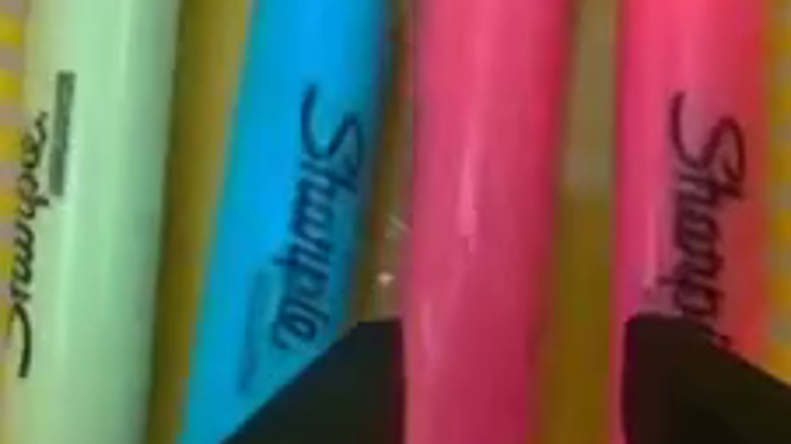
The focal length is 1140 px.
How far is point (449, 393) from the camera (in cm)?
11.4
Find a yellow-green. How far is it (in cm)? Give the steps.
Location: (89, 134)
Edges: (23, 153), (166, 164)
Size in the image = √((166 − 23)² + (164 − 153)²) = 143 px
Physical size ≈ 1.7 cm
Depth = focal length × physical size ÷ size in the image = 1140 × 1.7 ÷ 143 = 13.6 cm
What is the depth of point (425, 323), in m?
0.115
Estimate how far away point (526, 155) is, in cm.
11.9
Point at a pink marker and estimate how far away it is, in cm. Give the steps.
Location: (491, 64)
Edges: (401, 259), (548, 270)
Size in the image = √((548 − 401)² + (270 − 259)²) = 147 px
Physical size ≈ 1.5 cm
Depth = focal length × physical size ÷ size in the image = 1140 × 1.5 ÷ 147 = 11.6 cm
